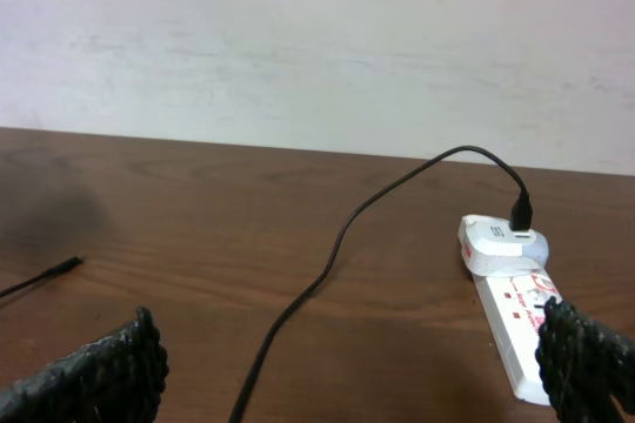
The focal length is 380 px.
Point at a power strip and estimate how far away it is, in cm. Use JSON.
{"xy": [505, 254], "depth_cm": 32.3}
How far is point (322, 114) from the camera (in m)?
0.584
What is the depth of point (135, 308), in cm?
31.9
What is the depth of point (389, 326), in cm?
31.5
